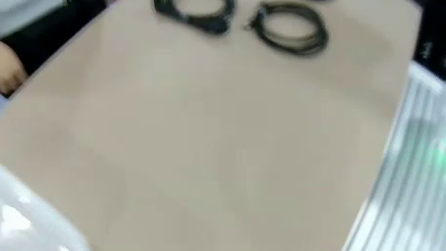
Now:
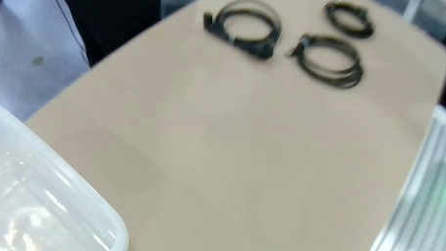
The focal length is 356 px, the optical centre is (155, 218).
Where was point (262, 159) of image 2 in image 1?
[226, 144]
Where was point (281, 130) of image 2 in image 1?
[244, 109]
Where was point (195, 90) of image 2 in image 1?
[150, 76]
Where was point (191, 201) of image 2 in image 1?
[154, 198]
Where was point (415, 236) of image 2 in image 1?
[398, 203]
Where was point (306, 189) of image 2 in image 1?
[275, 170]
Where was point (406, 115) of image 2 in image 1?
[378, 78]
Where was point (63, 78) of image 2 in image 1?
hidden
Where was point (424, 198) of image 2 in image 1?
[405, 161]
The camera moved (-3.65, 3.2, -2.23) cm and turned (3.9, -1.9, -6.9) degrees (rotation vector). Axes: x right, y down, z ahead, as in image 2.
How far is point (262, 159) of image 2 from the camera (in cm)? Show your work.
Same point in image 1: (226, 144)
Lens distortion: too large to triangulate
Depth ≈ 54.8 cm
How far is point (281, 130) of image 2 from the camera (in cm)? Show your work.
Same point in image 1: (244, 109)
Lens distortion: too large to triangulate
Depth ≈ 56.9 cm
